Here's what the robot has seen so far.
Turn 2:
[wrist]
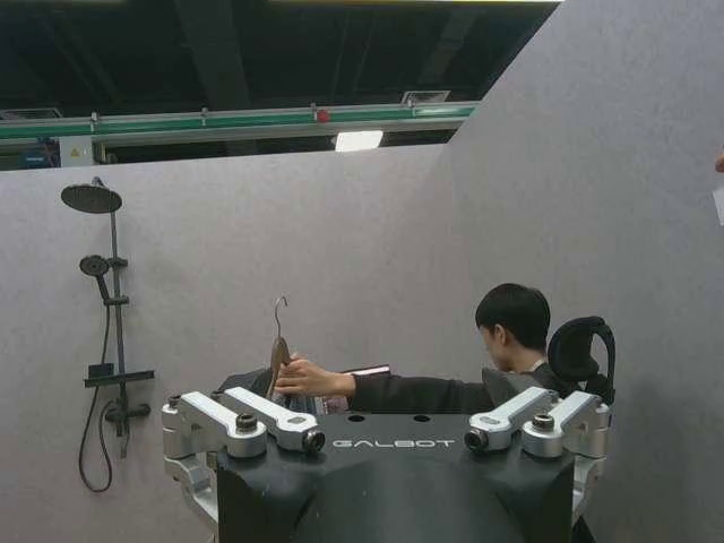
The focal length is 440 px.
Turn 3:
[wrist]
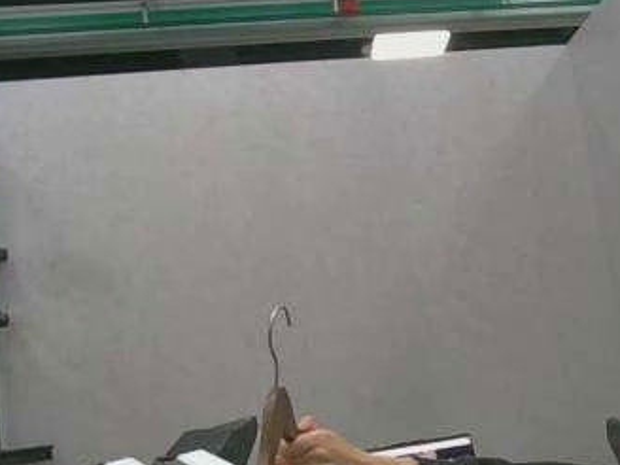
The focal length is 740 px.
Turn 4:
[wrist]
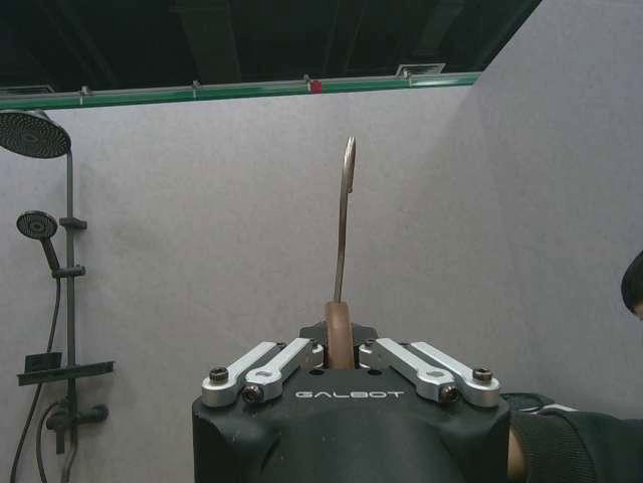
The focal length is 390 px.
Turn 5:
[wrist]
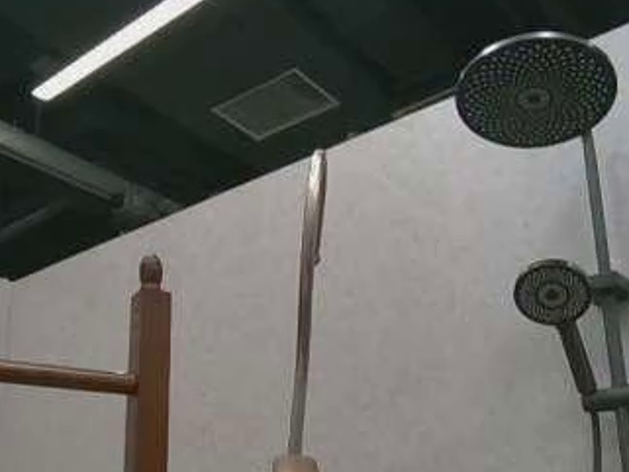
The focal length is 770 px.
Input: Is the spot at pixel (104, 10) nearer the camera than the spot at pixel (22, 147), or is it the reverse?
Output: the spot at pixel (104, 10)
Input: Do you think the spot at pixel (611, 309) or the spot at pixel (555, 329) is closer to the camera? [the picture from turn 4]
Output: the spot at pixel (611, 309)
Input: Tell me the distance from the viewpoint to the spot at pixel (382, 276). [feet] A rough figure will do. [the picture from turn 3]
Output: around 7 feet
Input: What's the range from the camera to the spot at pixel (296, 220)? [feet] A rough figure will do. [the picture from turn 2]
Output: around 8 feet
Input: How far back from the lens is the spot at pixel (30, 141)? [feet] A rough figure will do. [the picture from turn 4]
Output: around 4 feet
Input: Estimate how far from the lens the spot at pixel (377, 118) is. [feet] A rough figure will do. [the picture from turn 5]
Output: around 15 feet
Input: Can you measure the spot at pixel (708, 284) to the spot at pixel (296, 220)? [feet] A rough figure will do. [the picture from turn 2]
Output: around 6 feet
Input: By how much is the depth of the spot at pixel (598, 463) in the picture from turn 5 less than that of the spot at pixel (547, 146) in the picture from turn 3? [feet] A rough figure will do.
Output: 4 feet
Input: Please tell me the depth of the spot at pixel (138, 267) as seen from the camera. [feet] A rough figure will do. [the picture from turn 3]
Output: around 7 feet
